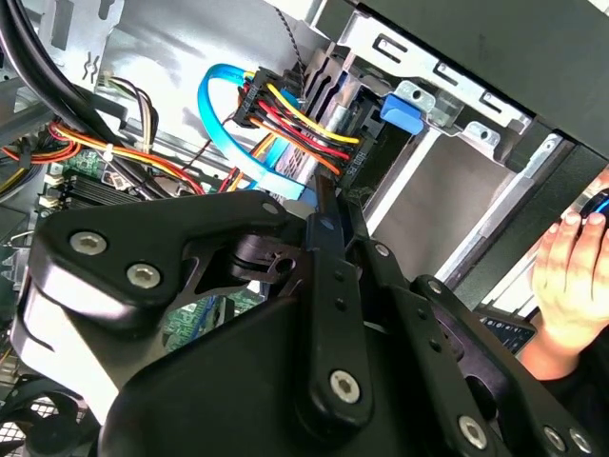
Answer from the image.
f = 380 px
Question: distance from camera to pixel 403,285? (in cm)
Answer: approximately 11.2cm

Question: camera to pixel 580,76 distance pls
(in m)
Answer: approximately 0.133m

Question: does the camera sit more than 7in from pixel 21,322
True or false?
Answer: false

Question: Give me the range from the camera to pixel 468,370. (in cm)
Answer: approximately 10.0cm

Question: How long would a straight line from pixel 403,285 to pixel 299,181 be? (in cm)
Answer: approximately 7.9cm

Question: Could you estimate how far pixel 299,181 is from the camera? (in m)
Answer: approximately 0.174m

